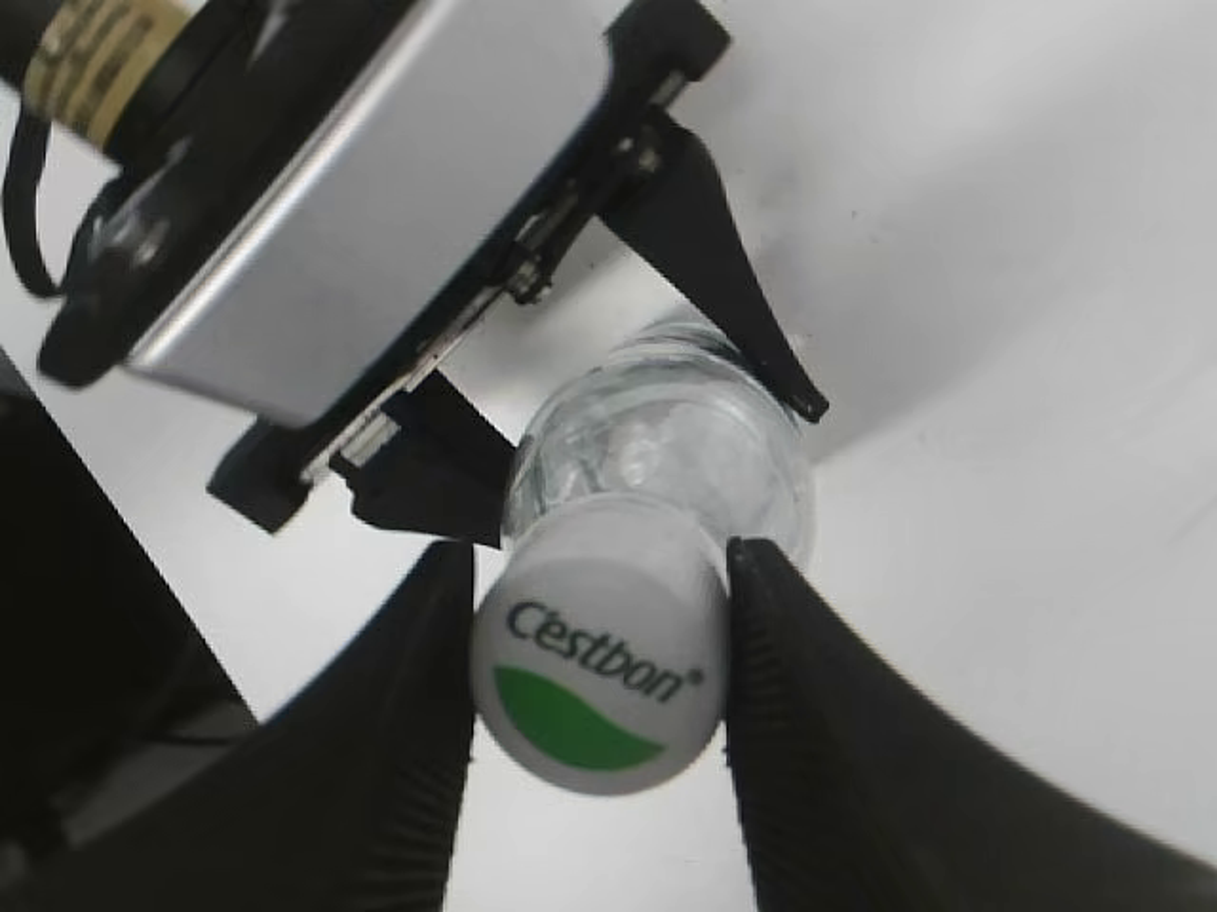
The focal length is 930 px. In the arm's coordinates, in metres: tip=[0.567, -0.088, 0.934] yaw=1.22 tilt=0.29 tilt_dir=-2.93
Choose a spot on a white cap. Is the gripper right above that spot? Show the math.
White cap: pixel (599, 645)
Spot straight below the gripper: (603, 616)
Error right in the picture: about 0.002 m
Error up in the picture: about 0.005 m (as if seen from straight overhead; perspective puts the point's pixel below the landing spot)
Picture right, in the arm's axes = (cos(yaw), sin(yaw)) = (cos(1.22), sin(1.22)) = (0.344, 0.939)
Picture up, in the arm's axes = (-sin(yaw), cos(yaw)) = (-0.939, 0.344)
Move = error right * picture right + error up * picture up = 0.002 * (0.344, 0.939) + 0.005 * (-0.939, 0.344) = (-0.004, 0.004) m
Target = tip + move = (0.567, -0.088) + (-0.004, 0.004) = (0.563, -0.084) m
Length of the move = sqrt((-0.004)^2 + 0.004^2) = 0.006 m
Lined up (within 0.02 m)? 0.006 < 0.02, so yes
